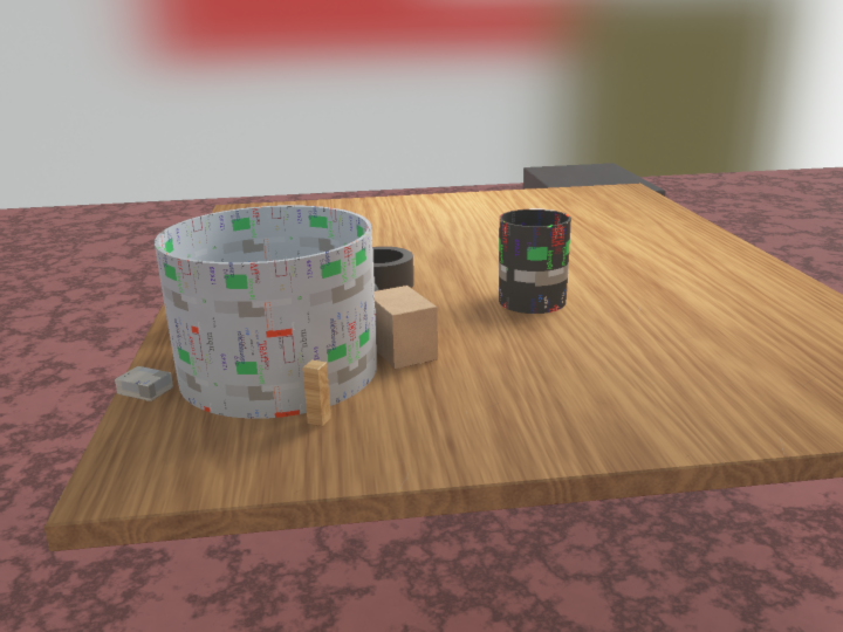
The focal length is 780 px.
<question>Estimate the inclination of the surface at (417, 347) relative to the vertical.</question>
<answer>0°</answer>
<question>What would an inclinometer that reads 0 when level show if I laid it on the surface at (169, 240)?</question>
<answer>89°</answer>
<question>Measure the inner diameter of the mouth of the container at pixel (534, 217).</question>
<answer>9.6 centimetres</answer>
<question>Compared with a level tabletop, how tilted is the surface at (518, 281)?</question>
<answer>89°</answer>
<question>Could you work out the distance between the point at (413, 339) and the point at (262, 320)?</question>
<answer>21.7 centimetres</answer>
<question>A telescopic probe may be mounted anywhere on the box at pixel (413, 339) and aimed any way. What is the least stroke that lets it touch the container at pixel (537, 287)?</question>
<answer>16.6 centimetres</answer>
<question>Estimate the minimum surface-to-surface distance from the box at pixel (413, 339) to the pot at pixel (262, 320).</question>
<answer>0.6 centimetres</answer>
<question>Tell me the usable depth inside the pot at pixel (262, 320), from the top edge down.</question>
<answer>17.3 centimetres</answer>
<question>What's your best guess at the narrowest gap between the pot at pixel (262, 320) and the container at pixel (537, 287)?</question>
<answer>23.3 centimetres</answer>
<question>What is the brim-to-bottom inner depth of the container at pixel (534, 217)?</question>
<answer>12.6 centimetres</answer>
